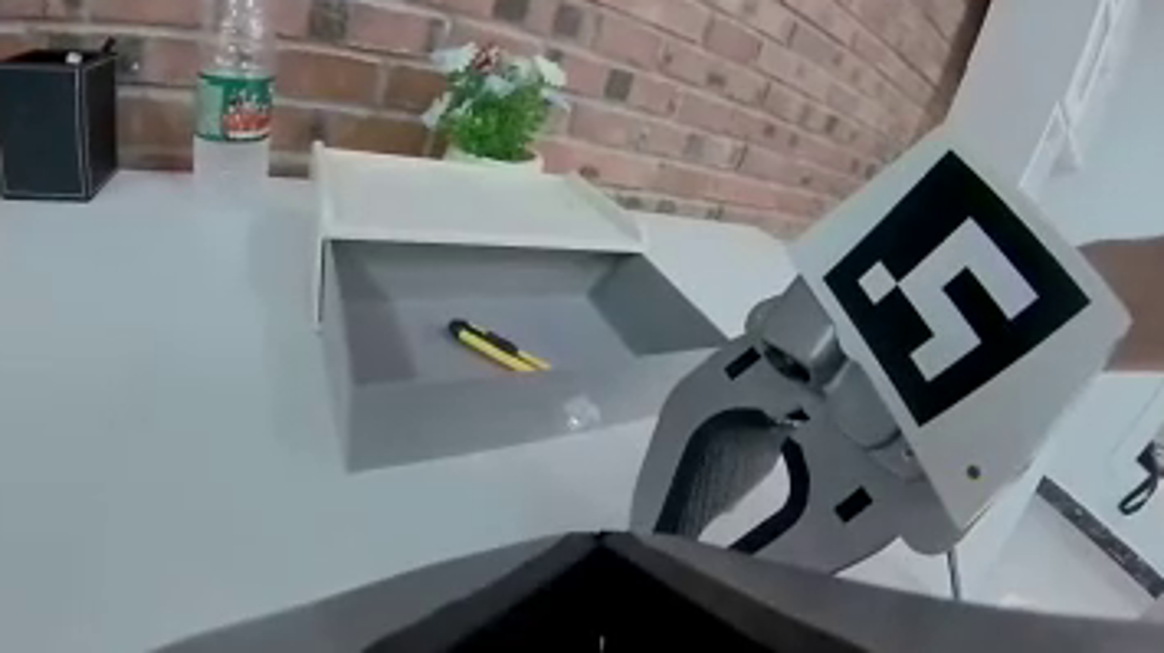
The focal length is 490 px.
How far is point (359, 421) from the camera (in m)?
0.196
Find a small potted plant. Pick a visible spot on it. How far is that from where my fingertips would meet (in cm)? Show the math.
Where the fingertips would meet: pixel (621, 508), depth ≈ 11.0 cm
Small potted plant: pixel (493, 106), depth ≈ 45.6 cm
Ahead = object depth - fingertip depth = 45.6 - 11.0 = 34.6 cm
Right of the fingertips ≈ -9.8 cm
Down from the fingertips ≈ -22.0 cm
Straight-line distance = √(ahead² + right² + down²) = √(34.6² + (-9.8)² + (-22.0)²) = 42.2 cm
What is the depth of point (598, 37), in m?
0.598
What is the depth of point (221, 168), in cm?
36.1
